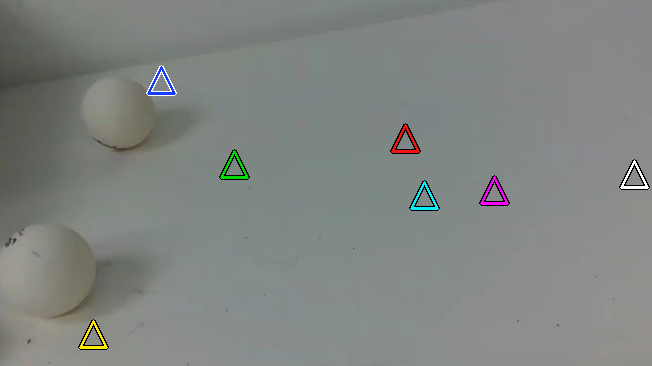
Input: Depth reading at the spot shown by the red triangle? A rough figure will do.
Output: I'd estimate 0.46 meters.
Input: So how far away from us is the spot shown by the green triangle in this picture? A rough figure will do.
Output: It's roughly 0.46 meters from the lens.
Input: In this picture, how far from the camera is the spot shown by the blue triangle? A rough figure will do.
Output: Depth: 0.55 meters.
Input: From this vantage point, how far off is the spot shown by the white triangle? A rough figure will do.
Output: 0.41 meters.
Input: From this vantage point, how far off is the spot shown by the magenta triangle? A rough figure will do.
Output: 0.41 meters.
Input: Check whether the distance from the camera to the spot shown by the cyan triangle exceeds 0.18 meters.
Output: Yes.
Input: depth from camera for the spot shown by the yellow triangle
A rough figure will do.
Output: It's roughly 0.36 meters from the lens.
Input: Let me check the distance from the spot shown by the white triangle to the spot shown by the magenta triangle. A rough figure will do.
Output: Straight line: 0.07 meters.
